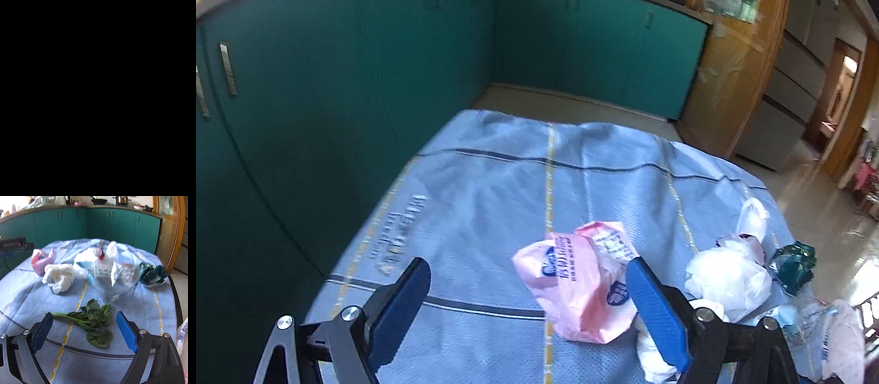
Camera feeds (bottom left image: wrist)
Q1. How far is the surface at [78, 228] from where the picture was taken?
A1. 45.6 in

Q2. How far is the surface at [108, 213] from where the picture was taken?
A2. 44.4 in

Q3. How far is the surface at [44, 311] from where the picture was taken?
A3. 5.9 in

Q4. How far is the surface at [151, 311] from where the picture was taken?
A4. 5.8 in

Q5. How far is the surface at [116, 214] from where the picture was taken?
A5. 43.1 in

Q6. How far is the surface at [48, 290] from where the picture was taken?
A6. 7.4 in

